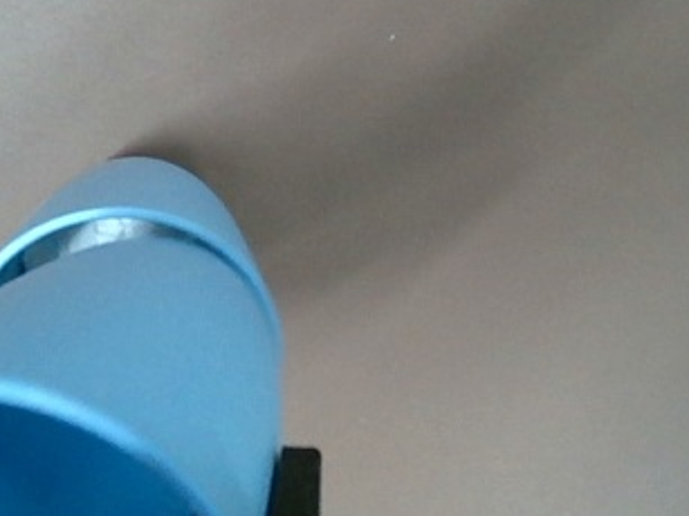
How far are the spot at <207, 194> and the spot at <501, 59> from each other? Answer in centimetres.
11.7 cm.
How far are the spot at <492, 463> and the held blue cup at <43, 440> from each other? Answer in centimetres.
22.3 cm.
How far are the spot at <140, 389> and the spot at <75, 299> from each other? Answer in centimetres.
3.0 cm.
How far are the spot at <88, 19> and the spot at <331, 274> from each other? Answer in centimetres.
12.6 cm.
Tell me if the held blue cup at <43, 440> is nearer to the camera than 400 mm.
Yep.
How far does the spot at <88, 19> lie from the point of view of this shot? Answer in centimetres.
28.3 cm.
